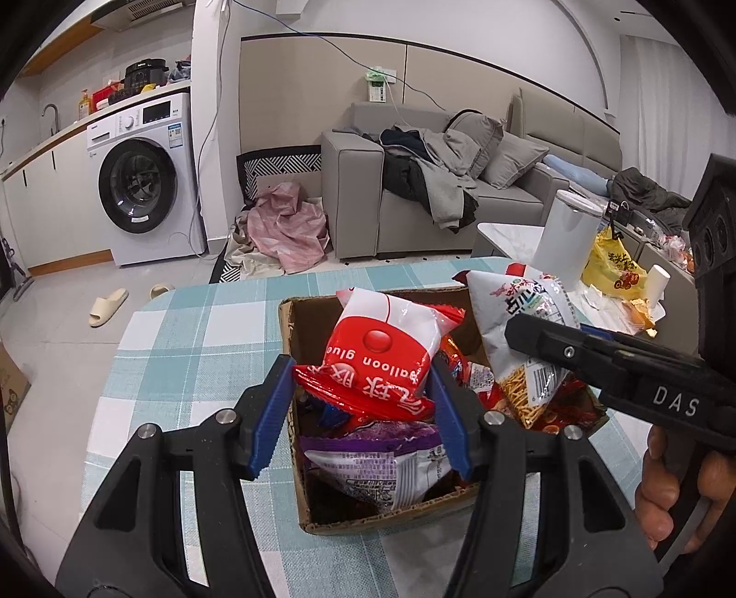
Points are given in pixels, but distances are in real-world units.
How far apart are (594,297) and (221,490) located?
1.001 metres

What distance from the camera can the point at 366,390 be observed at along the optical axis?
0.359 ft

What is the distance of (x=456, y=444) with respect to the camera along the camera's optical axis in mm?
75

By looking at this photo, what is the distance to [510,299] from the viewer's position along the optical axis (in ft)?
0.584

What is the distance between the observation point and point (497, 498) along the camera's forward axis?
0.149 feet

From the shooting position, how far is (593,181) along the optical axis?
1768 mm

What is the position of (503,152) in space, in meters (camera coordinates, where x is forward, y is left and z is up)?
(1.641, -1.004, 0.953)

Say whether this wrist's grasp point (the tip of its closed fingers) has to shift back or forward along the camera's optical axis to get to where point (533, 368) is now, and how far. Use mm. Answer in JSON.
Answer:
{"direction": "forward", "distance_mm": 30}

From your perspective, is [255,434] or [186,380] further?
[186,380]

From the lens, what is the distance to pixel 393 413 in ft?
0.357

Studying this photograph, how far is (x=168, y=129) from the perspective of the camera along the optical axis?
113.3 centimetres

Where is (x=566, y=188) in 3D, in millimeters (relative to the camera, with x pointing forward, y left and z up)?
(1572, -1497, 721)

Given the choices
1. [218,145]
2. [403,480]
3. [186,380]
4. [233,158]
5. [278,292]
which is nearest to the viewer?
[403,480]

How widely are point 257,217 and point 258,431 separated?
203.6 centimetres

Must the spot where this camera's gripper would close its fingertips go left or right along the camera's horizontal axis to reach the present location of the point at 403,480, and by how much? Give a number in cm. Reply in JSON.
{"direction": "right", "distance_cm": 2.3}

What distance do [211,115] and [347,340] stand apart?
1.695m

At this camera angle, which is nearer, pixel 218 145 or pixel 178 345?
pixel 178 345

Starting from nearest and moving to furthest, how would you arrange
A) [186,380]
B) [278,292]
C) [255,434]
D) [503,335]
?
1. [255,434]
2. [503,335]
3. [186,380]
4. [278,292]

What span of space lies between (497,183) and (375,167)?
937 mm

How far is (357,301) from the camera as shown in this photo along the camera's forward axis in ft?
0.434

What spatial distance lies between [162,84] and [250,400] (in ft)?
6.548

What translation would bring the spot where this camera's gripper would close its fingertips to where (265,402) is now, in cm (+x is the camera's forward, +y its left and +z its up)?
(-4.8, 3.1, -0.3)

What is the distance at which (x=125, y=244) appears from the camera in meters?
1.439

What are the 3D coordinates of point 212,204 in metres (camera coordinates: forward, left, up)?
(1.544, 0.937, 0.524)

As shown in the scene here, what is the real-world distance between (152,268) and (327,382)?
2.048 metres

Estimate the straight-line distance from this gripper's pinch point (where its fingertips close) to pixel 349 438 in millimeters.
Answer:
51
